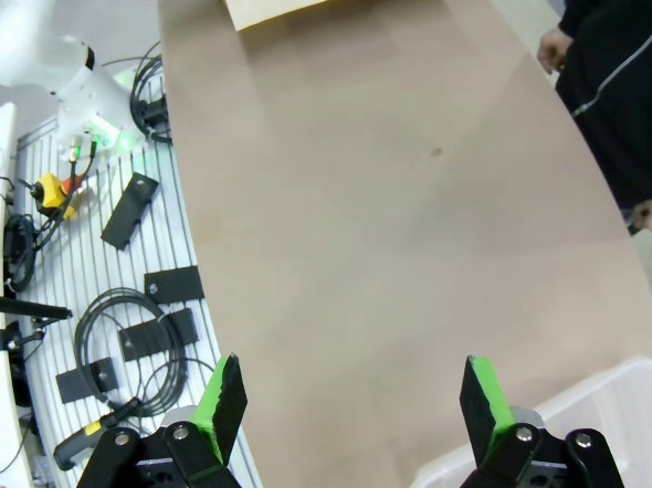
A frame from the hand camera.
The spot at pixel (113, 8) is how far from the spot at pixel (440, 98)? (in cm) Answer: 235.4 centimetres
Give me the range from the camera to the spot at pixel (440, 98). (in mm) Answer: 547 millimetres
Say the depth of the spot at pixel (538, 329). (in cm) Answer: 45.0 centimetres
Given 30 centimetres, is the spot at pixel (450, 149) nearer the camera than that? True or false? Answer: False
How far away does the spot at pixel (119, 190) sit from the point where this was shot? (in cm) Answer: 73.8 centimetres
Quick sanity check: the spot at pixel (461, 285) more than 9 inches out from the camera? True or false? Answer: True
